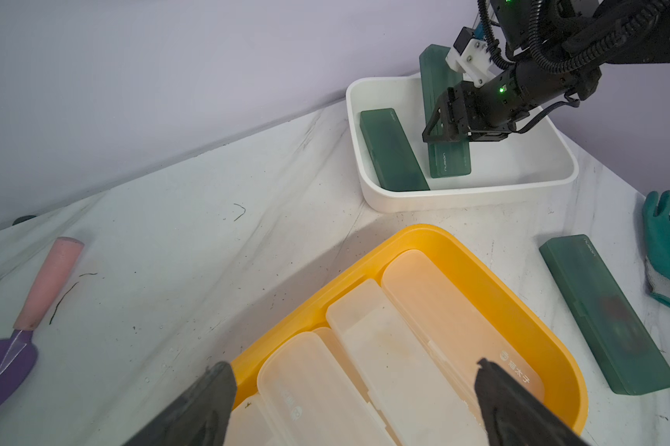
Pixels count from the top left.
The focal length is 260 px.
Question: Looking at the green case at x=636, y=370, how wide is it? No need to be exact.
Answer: Around 8 centimeters.

